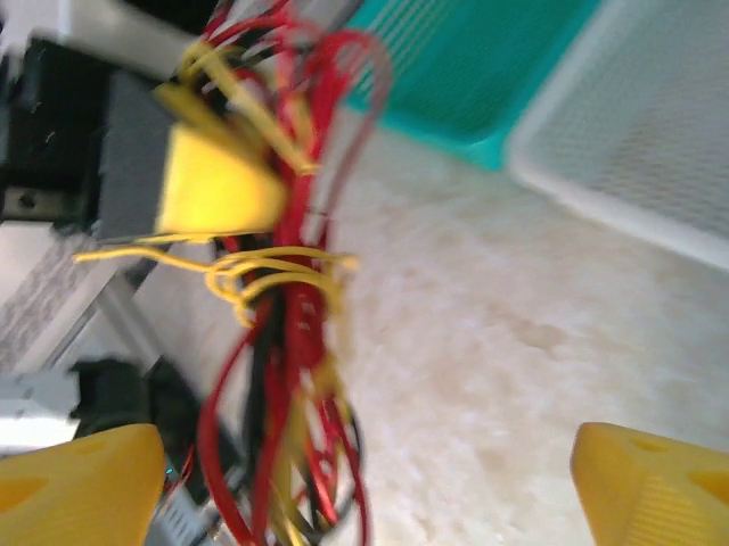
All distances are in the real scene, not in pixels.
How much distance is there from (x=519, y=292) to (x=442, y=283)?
7.8 centimetres

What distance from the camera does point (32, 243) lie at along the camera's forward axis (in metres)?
0.62

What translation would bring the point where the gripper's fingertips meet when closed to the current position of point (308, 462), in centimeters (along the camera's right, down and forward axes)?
(-1.7, 1.9, 3.7)

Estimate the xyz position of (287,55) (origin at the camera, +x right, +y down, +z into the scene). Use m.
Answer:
(-0.027, -0.077, 0.155)

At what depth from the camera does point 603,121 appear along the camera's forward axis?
0.42 m

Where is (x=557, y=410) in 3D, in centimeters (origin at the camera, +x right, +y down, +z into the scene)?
(16.0, 11.0, 37.0)

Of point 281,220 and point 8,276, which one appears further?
point 8,276

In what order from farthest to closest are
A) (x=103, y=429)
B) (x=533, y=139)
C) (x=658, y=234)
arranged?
(x=103, y=429), (x=533, y=139), (x=658, y=234)

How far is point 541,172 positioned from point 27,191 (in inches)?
12.71

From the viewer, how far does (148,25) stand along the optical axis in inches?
6.63

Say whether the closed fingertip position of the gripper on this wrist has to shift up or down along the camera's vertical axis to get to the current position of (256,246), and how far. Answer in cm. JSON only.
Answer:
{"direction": "up", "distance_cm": 4.6}

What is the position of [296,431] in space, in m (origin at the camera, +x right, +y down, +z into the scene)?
(-0.019, 0.044, 0.128)

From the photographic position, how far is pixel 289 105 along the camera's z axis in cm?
14.5

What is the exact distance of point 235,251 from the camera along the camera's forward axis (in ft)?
0.50

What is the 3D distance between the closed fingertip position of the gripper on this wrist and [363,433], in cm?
36.2

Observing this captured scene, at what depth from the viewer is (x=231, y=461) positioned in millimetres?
487

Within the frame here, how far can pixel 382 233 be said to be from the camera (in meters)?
0.52

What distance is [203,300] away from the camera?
23.98 inches

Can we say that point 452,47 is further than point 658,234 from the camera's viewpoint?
Yes

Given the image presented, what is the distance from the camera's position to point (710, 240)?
0.901 ft

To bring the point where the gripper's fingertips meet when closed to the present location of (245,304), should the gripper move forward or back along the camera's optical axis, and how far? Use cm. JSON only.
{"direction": "forward", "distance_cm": 5.0}

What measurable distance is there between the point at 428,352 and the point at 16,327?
62.1cm

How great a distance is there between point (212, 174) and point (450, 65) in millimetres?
518

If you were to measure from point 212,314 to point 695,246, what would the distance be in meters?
0.52

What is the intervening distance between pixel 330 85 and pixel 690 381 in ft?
1.16

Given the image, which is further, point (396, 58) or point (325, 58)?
point (396, 58)

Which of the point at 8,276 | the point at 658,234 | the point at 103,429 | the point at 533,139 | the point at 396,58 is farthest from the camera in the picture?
the point at 8,276
